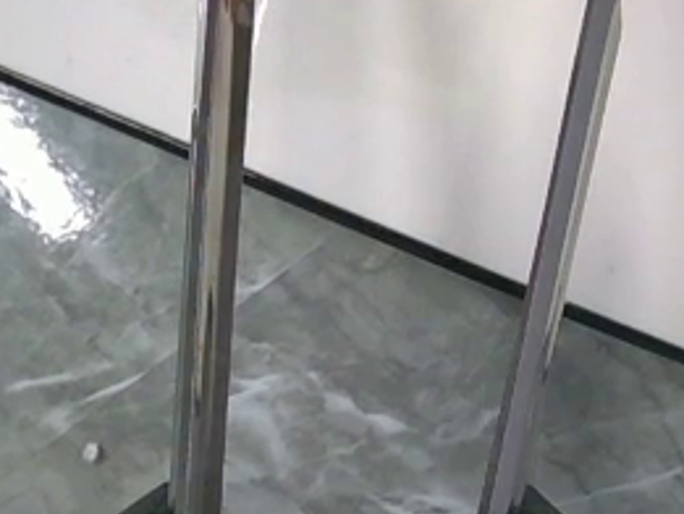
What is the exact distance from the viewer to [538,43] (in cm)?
19.7

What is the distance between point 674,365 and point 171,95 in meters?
0.118

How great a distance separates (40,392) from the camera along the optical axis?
0.746ft

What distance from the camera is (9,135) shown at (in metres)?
0.220

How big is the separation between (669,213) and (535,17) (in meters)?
0.045

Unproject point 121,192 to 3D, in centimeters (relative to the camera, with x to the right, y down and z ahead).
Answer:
(-4.6, -1.3, 22.0)

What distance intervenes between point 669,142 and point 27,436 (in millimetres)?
149

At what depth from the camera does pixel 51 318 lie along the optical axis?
225 mm

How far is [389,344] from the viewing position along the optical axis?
0.725ft

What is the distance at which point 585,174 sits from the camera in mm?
199

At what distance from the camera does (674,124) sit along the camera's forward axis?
0.196 m

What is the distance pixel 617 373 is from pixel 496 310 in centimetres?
3.0

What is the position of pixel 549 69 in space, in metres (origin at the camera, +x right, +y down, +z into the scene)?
(0.039, -0.035, 0.197)

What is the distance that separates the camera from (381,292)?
219 millimetres

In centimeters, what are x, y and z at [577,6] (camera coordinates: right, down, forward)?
(4.4, -4.6, 19.6)

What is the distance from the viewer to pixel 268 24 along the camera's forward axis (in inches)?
7.81
